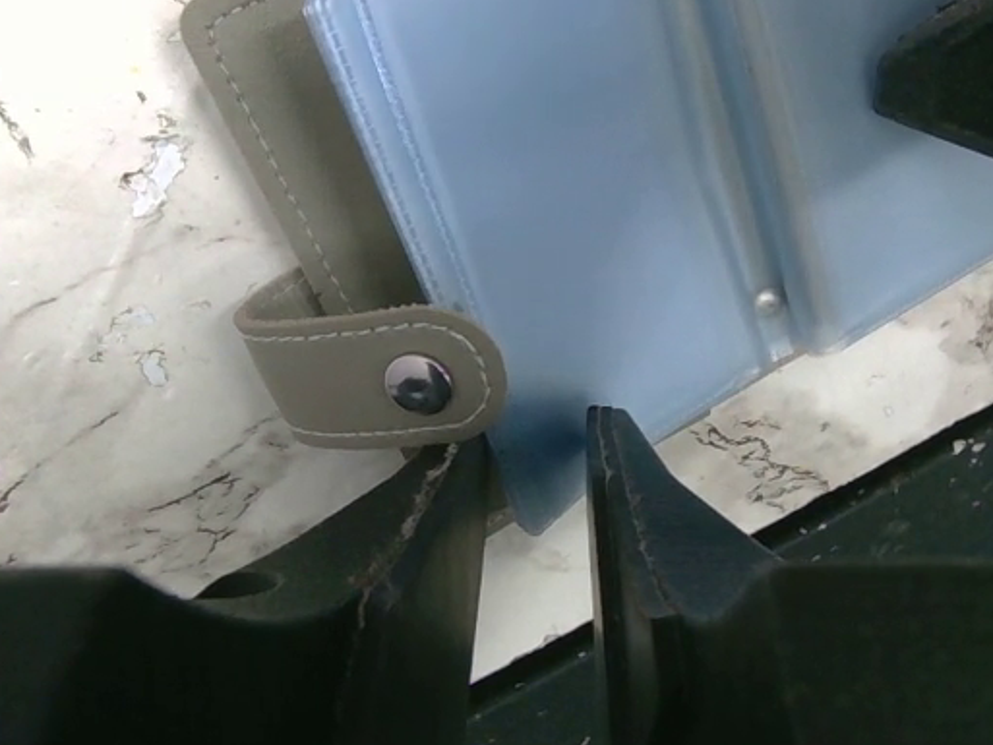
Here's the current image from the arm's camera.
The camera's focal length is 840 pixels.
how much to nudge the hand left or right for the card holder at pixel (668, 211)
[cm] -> Right: 2.3 cm
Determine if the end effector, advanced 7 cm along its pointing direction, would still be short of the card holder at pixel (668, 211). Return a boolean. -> False
